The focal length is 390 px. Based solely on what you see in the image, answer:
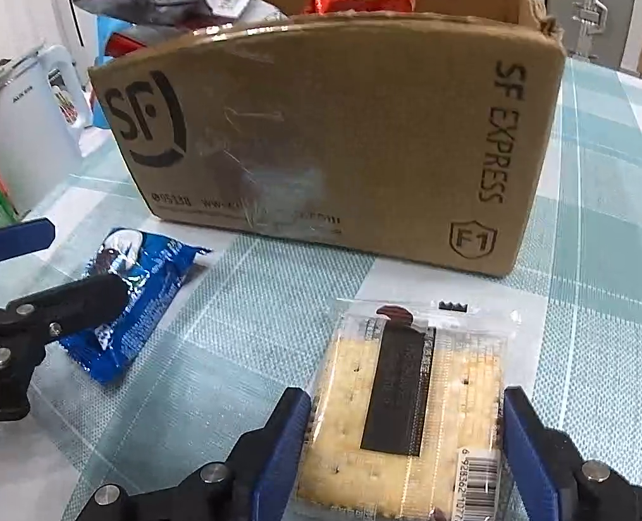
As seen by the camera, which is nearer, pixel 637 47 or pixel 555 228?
pixel 555 228

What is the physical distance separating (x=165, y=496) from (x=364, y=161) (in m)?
0.12

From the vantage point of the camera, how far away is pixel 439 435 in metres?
0.10

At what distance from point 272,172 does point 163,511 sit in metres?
0.12

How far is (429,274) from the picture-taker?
157mm

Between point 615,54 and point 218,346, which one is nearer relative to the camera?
point 218,346

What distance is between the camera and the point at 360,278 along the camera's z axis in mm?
163

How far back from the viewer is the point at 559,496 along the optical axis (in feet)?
0.18

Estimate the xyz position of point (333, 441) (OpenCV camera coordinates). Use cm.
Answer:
(0.2, 5.3, 10.6)

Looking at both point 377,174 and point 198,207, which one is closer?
point 377,174

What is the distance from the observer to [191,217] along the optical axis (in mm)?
202

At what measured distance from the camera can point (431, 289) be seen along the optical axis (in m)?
0.15

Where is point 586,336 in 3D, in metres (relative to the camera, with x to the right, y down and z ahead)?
(0.101, 0.028, 0.122)

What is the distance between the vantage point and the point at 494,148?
4.13 inches

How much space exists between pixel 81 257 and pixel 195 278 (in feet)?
0.34

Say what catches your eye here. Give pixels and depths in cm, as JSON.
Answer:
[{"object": "SF cardboard box", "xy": [354, 136], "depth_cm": 12.5}, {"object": "cookie packet", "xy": [145, 269], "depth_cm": 17.9}]

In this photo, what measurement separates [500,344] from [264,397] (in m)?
0.09

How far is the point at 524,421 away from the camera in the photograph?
3.39 inches
